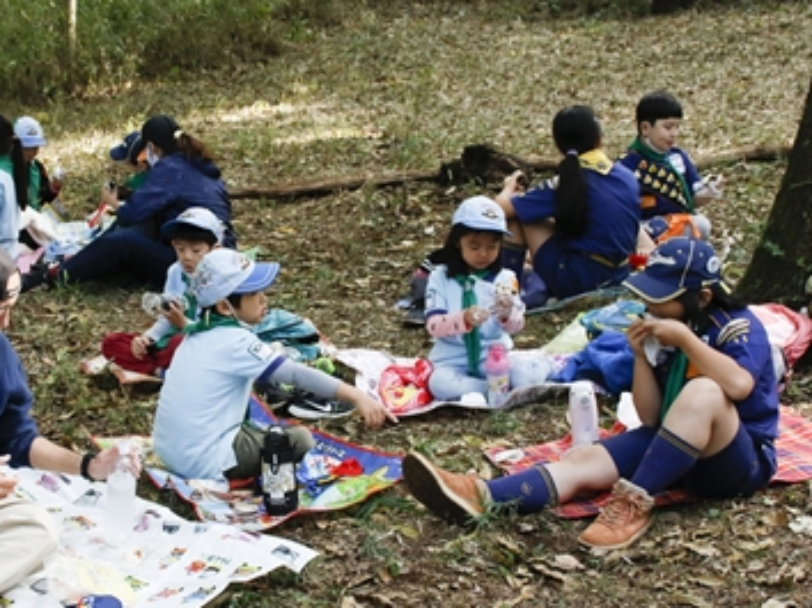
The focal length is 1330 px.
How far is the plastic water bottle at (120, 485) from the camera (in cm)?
490.4
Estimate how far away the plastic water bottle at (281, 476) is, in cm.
515.2
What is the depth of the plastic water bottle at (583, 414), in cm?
536.9
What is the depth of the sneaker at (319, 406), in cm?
634.0
